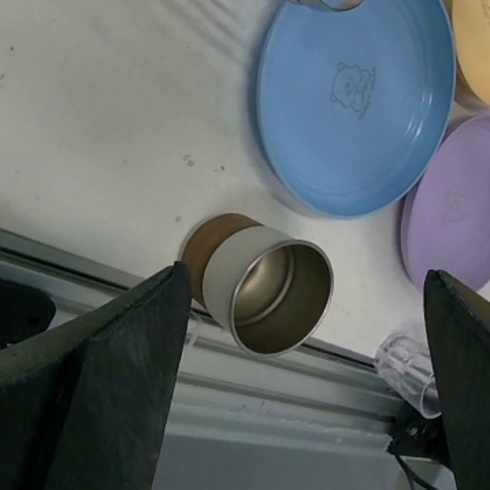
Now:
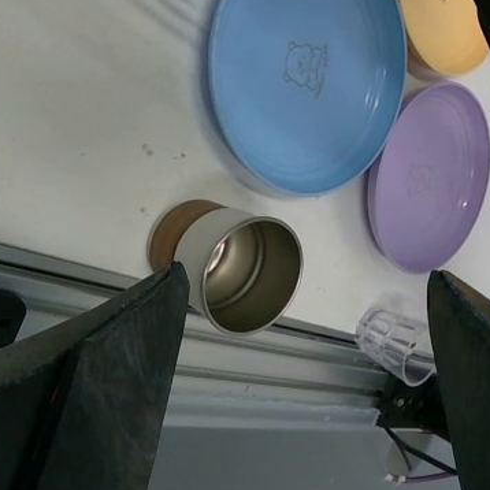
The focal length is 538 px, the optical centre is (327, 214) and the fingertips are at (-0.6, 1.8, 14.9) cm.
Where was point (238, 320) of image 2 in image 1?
[263, 340]
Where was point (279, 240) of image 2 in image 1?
[311, 264]
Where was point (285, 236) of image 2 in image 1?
[317, 260]
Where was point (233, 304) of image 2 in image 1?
[258, 322]
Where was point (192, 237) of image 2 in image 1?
[225, 253]
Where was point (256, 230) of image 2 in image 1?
[289, 252]
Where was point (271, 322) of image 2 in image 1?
[296, 344]
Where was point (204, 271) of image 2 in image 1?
[235, 289]
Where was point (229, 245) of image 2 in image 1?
[260, 264]
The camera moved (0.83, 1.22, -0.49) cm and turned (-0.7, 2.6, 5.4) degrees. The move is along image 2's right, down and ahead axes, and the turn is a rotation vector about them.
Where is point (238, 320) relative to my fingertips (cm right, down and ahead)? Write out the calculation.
Match in image 1: (263, 340)
Lens distortion: small
Without the rotation = (263, 340) rotated by (0.7, -2.6, -5.4) degrees = (250, 340)
Shift in y = 340 − 320 = 20 px
Pixels from centre = 340 − 214 = 126 px
Depth = (focal length × move down − pixels from centre × move ahead) / shift = (538 × 1.22 − 126 × (-0.49)) / 20 = (656.36 − (-61.74)) / 20 = 718.1 / 20 = 35.9 cm
Right of the camera = (x − centre x) × depth / focal length = (238 − 327) × 35.9 / 538 = -5.9 cm
Down from the camera = (y − centre y) × depth / focal length = (320 − 214) × 35.9 / 538 = 7.1 cm
From the fingertips = (right, down, depth) − fingertips = (-5.9, 7.1, 35.9) − (-0.6, 1.8, 14.9) = (-5.3, 5.3, 21.0) cm
Would closing now pinch that exact spot? no
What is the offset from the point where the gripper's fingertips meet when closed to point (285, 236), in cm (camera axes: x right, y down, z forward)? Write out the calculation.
Match in image 1: (317, 260)
Lens distortion: small
Without the rotation = (317, 260) rotated by (0.7, -2.6, -5.4) degrees = (297, 255)
Shift in y = 255 − 236 = 19 px
Pixels from centre = 255 − 214 = 41 px
Depth = (focal length × move down − pixels from centre × move ahead) / shift = (538 × 1.22 − 41 × (-0.49)) / 19 = (656.36 − (-20.09)) / 19 = 676.45 / 19 = 35.6 cm
Right of the camera = (x − centre x) × depth / focal length = (285 − 327) × 35.6 / 538 = -2.8 cm
Down from the camera = (y − centre y) × depth / focal length = (236 − 214) × 35.6 / 538 = 1.5 cm
From the fingertips = (right, down, depth) − fingertips = (-2.8, 1.5, 35.6) − (-0.6, 1.8, 14.9) = (-2.2, -0.3, 20.7) cm
Would closing now pinch that exact spot? no
